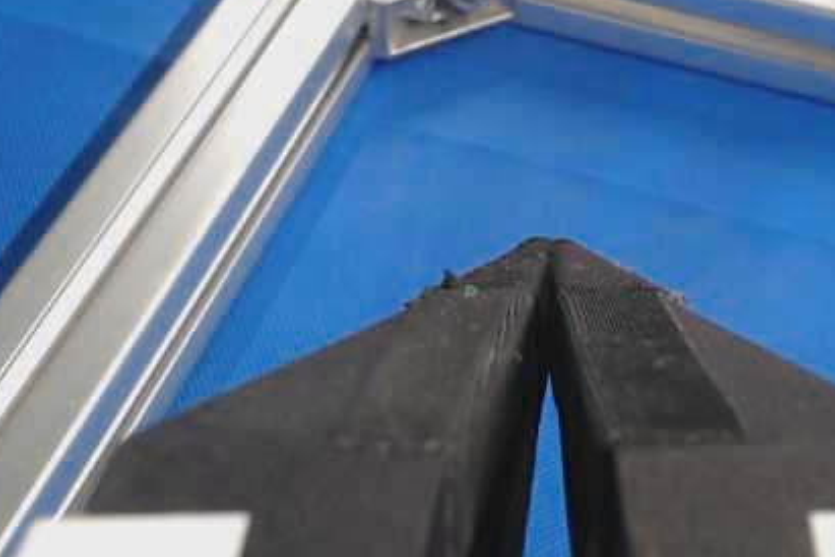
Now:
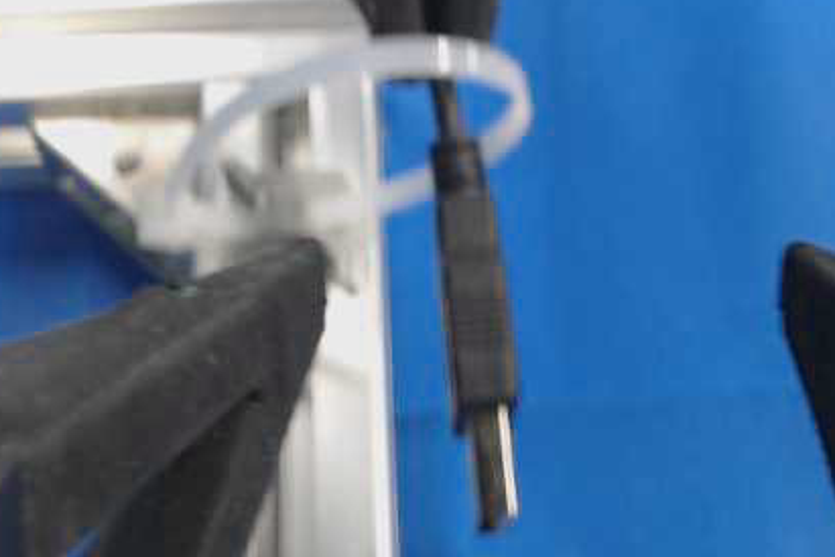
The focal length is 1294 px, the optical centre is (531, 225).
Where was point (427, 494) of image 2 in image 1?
out of view
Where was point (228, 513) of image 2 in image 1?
on the gripper
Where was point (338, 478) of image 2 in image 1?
out of view
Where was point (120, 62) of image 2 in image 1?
out of view
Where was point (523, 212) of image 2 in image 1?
out of view
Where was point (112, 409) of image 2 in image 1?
on the gripper
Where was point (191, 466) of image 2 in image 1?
on the gripper
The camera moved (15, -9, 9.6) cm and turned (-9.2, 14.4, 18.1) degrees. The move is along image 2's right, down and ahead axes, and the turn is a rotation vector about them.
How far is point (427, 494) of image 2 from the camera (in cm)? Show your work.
Match in image 1: out of view, so can't triangulate
Estimated depth ≈ 21.1 cm
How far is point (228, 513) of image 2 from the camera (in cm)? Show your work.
Match in image 1: it moves with the camera, so can't triangulate
Estimated depth ≈ 12.7 cm
